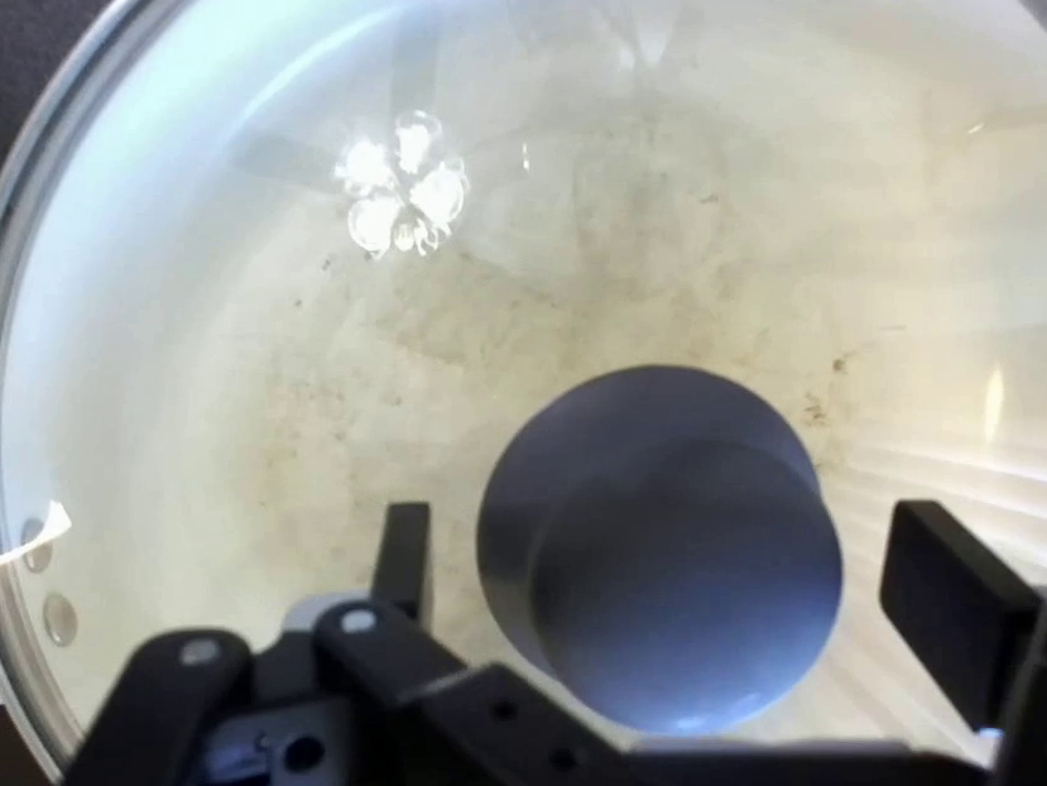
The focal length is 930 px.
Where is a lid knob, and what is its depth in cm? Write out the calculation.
Position in the image: (685, 589)
Endpoints: (519, 430), (814, 662)
Size in pixels = √((814 - 519)² + (662 - 430)²) = 375 px
Physical size ≈ 6.5 cm
Distance from the camera = focal length × physical size / size in pixels = 930 × 6.5 / 375 = 16.1 cm
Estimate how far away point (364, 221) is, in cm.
24.6
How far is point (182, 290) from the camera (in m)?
0.24
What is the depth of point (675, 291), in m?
0.26
